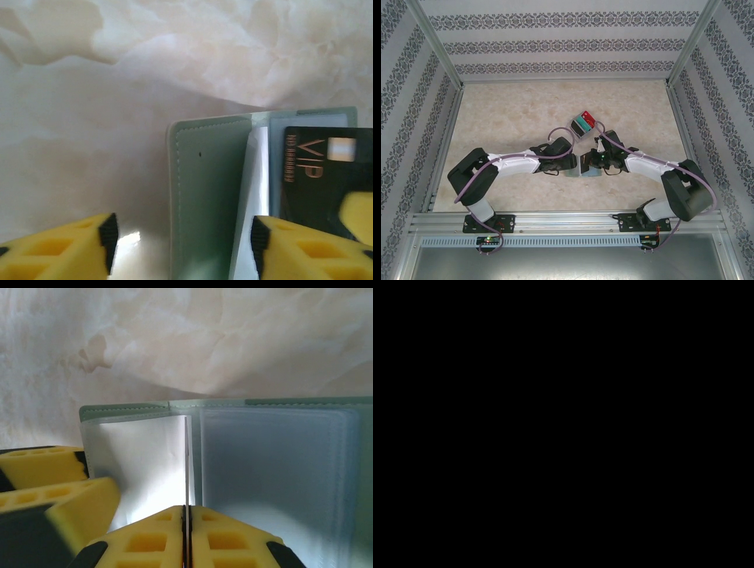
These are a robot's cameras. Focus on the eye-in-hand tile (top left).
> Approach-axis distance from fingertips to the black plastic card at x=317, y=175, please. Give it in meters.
About 0.023 meters, forward only.
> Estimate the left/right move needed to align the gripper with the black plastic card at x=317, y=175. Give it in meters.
Just about 0.064 meters right.
